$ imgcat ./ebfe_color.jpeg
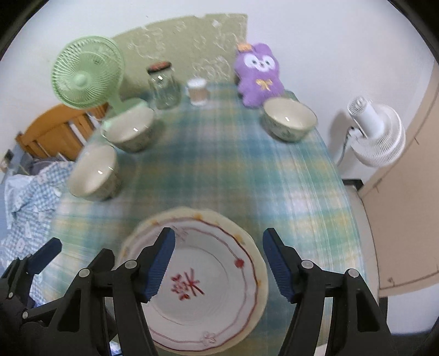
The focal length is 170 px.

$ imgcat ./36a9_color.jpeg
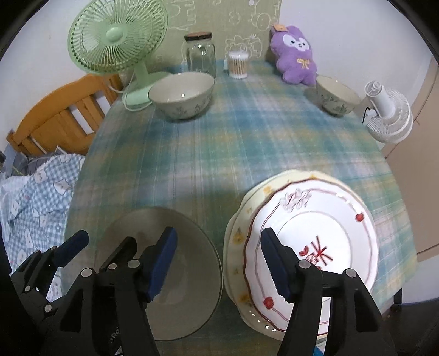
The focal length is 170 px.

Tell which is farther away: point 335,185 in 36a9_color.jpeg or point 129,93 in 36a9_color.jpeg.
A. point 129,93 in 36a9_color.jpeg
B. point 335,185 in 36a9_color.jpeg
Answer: A. point 129,93 in 36a9_color.jpeg
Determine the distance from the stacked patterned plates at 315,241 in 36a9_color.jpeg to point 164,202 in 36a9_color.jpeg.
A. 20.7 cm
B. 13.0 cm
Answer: A. 20.7 cm
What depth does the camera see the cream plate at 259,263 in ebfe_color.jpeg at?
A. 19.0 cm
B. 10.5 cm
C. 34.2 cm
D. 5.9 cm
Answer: A. 19.0 cm
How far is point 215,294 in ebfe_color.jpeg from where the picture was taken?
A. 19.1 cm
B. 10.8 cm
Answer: A. 19.1 cm
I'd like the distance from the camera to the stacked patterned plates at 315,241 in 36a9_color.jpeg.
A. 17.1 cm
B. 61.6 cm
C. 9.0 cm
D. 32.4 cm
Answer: A. 17.1 cm
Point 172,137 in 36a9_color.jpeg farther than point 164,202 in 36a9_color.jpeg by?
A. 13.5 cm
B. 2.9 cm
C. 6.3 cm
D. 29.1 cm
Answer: C. 6.3 cm
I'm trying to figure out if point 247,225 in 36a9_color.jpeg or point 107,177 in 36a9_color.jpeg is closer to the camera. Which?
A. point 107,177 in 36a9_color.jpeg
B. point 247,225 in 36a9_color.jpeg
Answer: B. point 247,225 in 36a9_color.jpeg
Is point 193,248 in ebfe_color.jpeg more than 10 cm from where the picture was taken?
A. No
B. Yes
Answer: B. Yes
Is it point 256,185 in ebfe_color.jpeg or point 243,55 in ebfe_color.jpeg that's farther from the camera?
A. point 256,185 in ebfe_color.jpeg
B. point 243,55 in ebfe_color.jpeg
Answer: B. point 243,55 in ebfe_color.jpeg
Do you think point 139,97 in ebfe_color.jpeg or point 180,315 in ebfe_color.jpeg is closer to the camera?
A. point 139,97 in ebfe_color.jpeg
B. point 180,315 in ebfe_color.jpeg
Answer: B. point 180,315 in ebfe_color.jpeg
